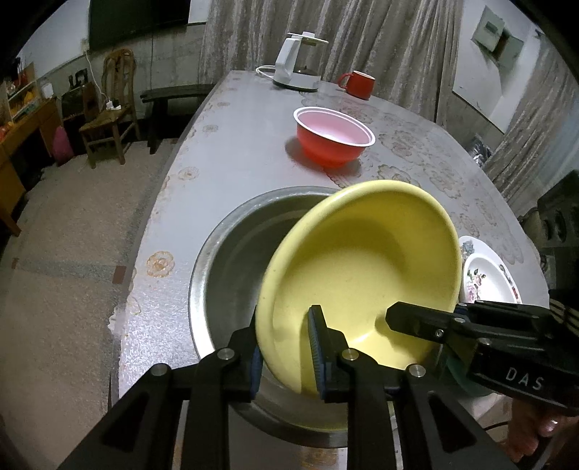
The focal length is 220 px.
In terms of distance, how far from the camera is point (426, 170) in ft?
1.20

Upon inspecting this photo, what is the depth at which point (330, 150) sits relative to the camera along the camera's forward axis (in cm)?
24.3

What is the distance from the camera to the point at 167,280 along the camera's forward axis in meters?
0.16

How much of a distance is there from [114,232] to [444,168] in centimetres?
155.7

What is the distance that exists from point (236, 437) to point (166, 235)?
175 millimetres

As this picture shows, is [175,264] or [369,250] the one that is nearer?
[369,250]

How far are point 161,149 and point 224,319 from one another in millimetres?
1939

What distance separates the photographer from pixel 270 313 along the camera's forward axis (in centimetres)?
8.2

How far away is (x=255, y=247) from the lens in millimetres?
153

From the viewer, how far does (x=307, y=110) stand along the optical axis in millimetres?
277

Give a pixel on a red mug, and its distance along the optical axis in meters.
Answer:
(356, 84), 0.533 meters

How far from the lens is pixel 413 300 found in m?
0.13

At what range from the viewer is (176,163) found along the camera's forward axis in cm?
23.7

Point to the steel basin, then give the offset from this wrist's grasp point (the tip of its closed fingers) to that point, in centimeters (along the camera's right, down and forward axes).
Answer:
(232, 260), offset (-3.4, -3.0, 0.6)

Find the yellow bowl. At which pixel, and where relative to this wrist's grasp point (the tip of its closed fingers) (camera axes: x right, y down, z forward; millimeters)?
(362,275), offset (47, -20, 3)

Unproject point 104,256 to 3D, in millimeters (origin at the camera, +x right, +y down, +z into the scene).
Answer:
(-1041, 23, 947)

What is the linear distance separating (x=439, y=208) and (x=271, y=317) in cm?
10.4

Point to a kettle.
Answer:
[297, 62]

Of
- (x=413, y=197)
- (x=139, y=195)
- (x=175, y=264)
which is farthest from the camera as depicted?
(x=139, y=195)

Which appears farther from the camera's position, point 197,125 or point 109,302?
point 109,302

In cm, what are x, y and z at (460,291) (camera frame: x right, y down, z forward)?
(16.9, 3.8, 16.6)
